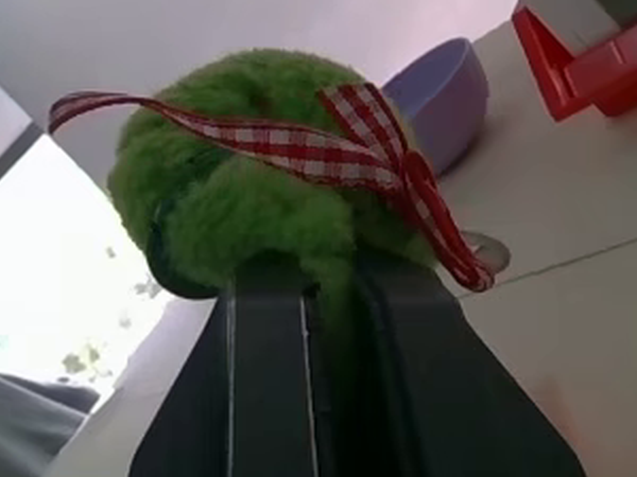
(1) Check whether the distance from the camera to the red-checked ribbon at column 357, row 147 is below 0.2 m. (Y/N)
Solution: Y
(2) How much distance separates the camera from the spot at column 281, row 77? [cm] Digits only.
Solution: 11.1
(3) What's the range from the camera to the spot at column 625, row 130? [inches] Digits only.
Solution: 17.7
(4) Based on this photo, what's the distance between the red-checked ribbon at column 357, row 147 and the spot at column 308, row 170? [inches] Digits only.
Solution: 0.3
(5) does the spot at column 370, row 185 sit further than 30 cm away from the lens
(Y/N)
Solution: N
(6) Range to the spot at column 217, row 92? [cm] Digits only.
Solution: 10.9
